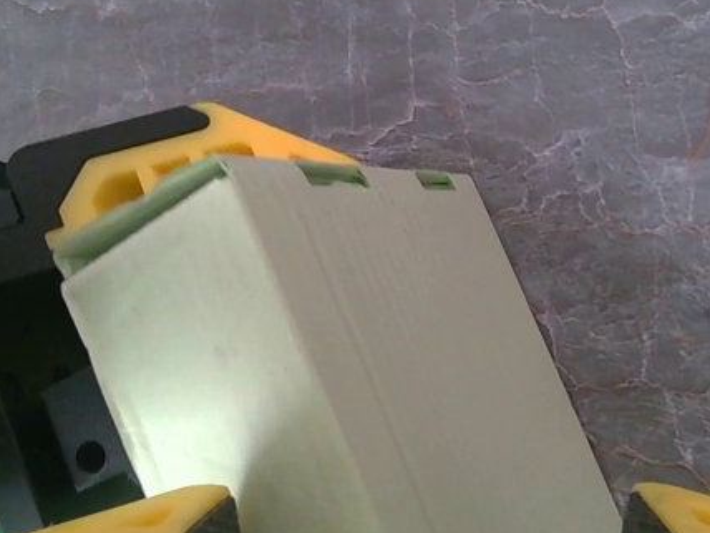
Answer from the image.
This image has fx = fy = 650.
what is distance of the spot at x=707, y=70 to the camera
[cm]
14.0
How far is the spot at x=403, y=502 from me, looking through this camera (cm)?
9.3
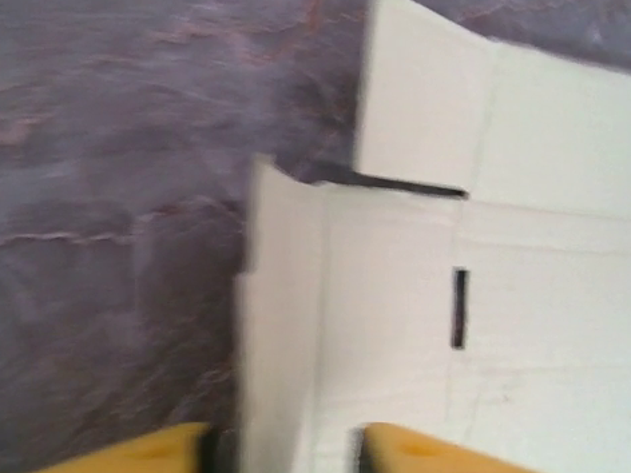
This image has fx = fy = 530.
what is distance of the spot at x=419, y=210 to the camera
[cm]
13.3
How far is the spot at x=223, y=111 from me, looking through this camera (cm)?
11.1
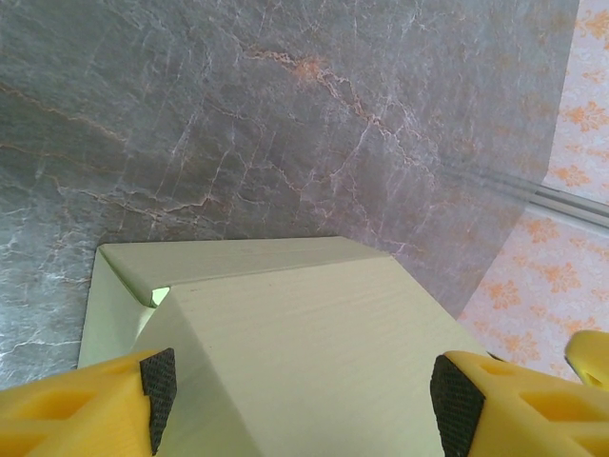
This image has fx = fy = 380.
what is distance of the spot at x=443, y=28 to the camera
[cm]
23.1
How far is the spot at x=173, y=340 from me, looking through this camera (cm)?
10.2
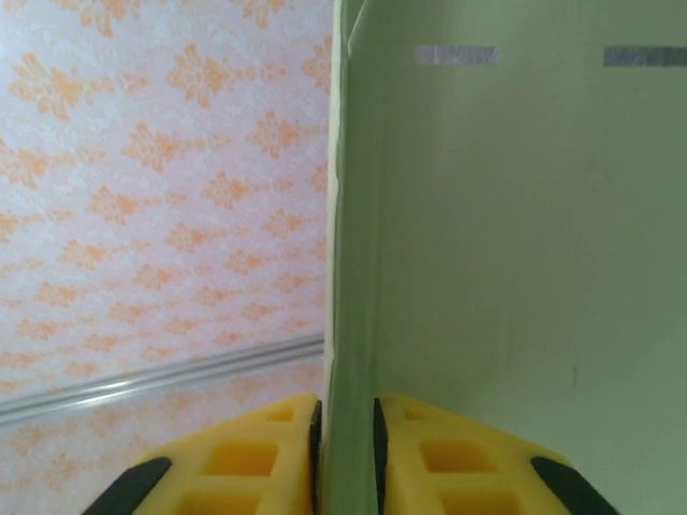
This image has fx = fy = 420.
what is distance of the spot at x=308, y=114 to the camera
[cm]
43.6
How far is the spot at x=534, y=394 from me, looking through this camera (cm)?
13.8
